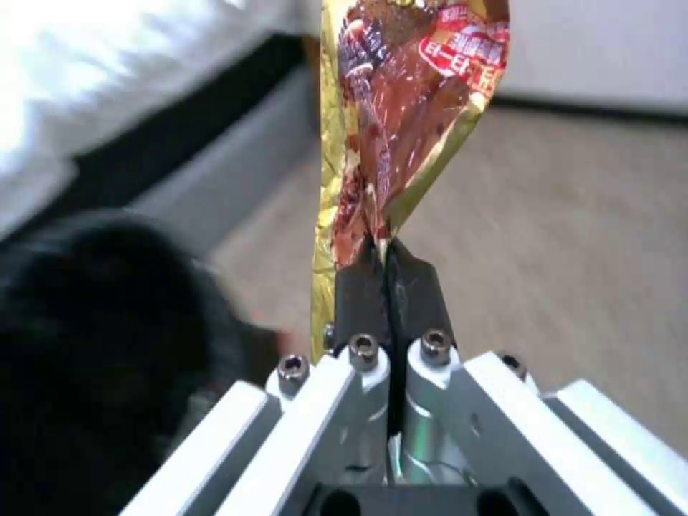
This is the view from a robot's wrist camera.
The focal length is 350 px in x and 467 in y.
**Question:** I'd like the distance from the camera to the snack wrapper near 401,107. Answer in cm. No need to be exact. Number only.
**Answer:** 12

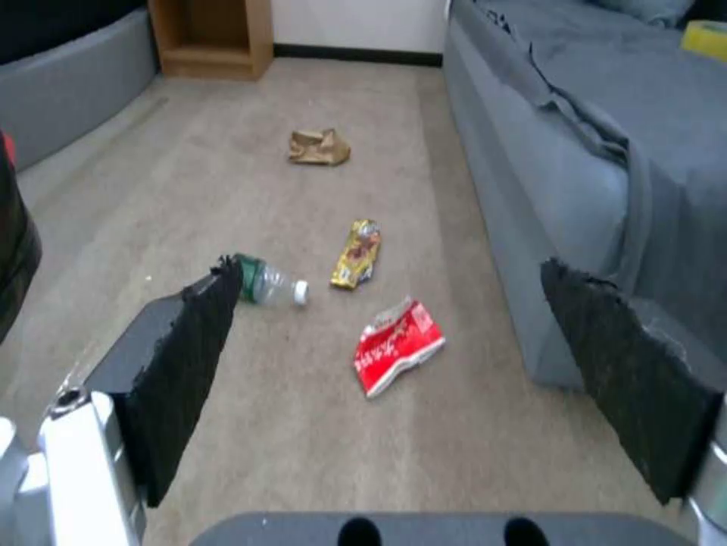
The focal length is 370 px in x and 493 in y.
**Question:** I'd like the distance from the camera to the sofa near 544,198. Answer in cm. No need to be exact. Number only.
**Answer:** 53

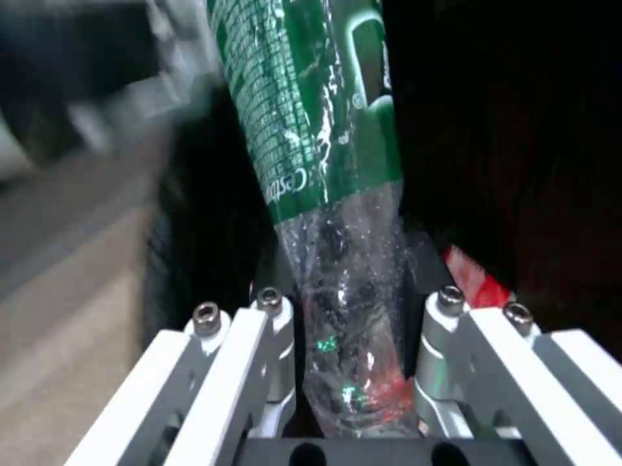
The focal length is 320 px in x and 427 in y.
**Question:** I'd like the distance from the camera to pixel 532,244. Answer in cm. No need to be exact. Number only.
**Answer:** 21

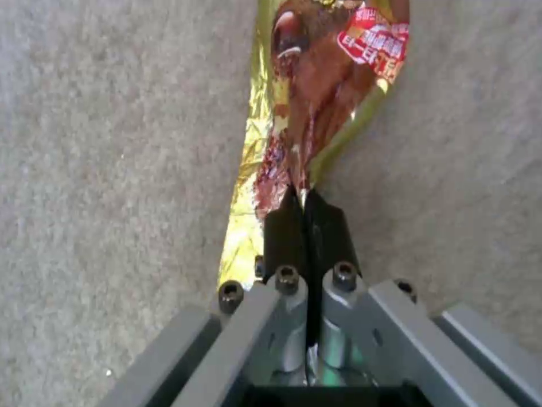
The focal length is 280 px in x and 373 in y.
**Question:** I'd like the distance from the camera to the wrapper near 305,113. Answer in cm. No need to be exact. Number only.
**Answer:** 12

